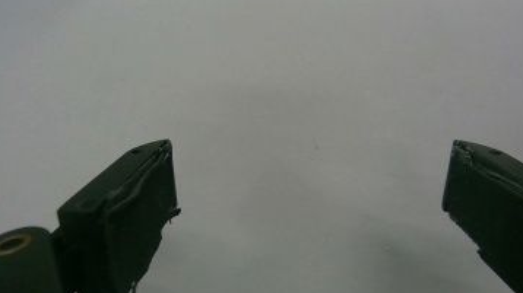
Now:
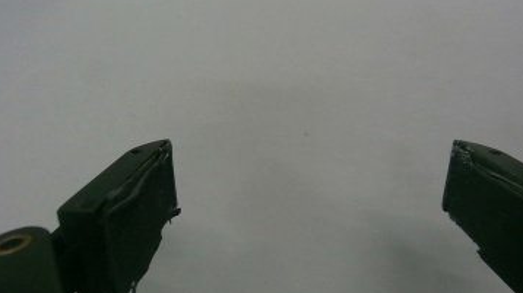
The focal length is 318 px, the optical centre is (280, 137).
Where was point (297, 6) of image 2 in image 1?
[305, 12]
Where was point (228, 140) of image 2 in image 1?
[233, 143]
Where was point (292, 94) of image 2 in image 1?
[298, 98]
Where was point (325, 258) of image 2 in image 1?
[326, 264]
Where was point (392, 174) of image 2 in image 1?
[396, 181]
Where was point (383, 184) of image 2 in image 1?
[387, 191]
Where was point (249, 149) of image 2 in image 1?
[253, 152]
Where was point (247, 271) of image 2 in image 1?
[248, 275]
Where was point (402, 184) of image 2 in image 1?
[406, 192]
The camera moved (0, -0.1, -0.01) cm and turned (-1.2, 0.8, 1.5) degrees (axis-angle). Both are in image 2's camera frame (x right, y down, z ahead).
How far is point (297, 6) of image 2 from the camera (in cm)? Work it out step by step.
Match in image 1: (305, 12)
Lens distortion: small
Corrected for the turn = (305, 12) rotated by (1.2, -0.8, -1.5) degrees = (297, 4)
Parallax in y = 4 - 6 = -2 px, too small to triangulate
Depth by eye ~ 19.6 cm
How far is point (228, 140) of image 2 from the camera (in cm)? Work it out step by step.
Match in image 1: (233, 143)
Lens distortion: small
Corrected for the turn = (233, 143) rotated by (1.2, -0.8, -1.5) degrees = (229, 138)
Parallax in y = 138 - 140 = -2 px, too small to triangulate
Depth by eye ~ 14.4 cm
